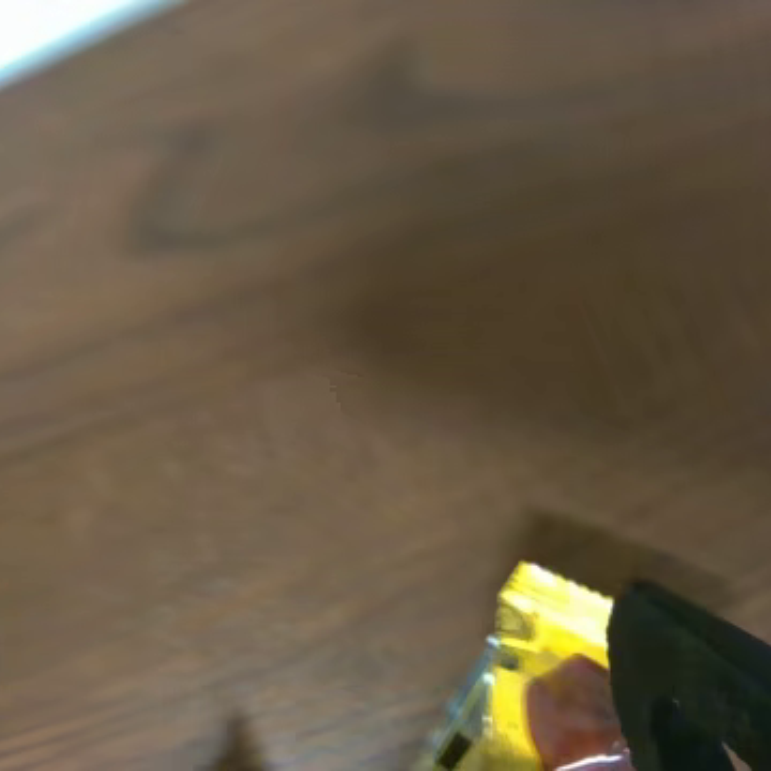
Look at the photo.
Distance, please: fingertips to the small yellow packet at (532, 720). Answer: 9.4 centimetres
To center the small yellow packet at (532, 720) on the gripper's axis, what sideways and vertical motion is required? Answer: right 5.5 centimetres, then down 6.5 centimetres
